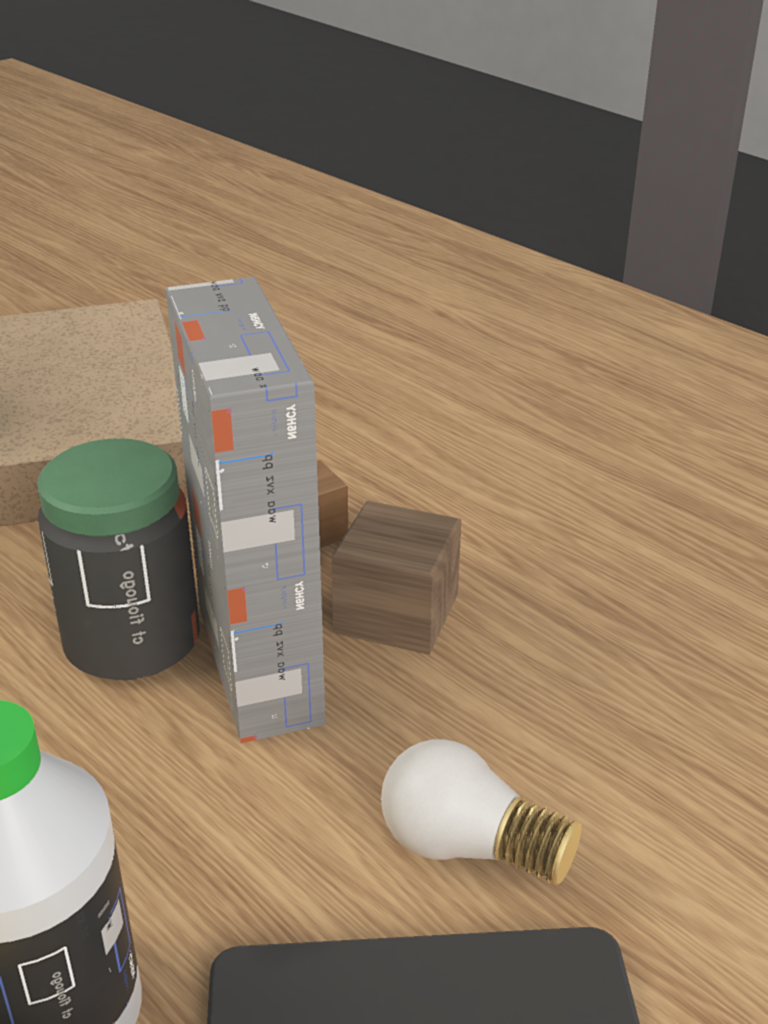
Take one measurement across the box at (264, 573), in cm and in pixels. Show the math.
Real size ≈ 20.0 cm
Opposite edges: (233, 279), (281, 734)
Size in pixels = √((281 - 233)² + (734 - 279)²) = 458 px
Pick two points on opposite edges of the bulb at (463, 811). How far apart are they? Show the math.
Real size ≈ 7.7 cm
Opposite edges: (387, 773), (570, 864)
Size in pixels = √((570 - 387)² + (864 - 773)²) = 204 px
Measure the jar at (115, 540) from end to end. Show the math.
Real size ≈ 11.1 cm
Opposite edges: (104, 439), (130, 679)
Size in pixels = √((130 - 104)² + (679 - 439)²) = 241 px
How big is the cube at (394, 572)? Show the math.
Real size ≈ 6.7 cm
Opposite edges: (380, 643), (407, 508)
Size in pixels = √((407 - 380)² + (643 - 508)²) = 138 px
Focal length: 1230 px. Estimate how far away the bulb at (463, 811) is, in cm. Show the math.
Distance = focal length × real size / size in pixels = 1230 × 7.7 / 204 = 46.4 cm
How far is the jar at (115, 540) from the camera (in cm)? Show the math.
Distance = focal length × real size / size in pixels = 1230 × 11.1 / 241 = 56.7 cm
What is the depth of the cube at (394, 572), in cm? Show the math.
Distance = focal length × real size / size in pixels = 1230 × 6.7 / 138 = 59.7 cm
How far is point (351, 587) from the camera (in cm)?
58.0
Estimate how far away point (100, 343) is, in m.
0.772
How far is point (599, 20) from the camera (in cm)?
355.8
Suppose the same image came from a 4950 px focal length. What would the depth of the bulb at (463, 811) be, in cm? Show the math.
Distance = focal length × real size / size in pixels = 4950 × 7.7 / 204 = 186.8 cm
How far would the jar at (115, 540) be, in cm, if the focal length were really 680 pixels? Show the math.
Distance = focal length × real size / size in pixels = 680 × 11.1 / 241 = 31.3 cm
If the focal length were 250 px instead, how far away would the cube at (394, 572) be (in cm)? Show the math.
Distance = focal length × real size / size in pixels = 250 × 6.7 / 138 = 12.1 cm
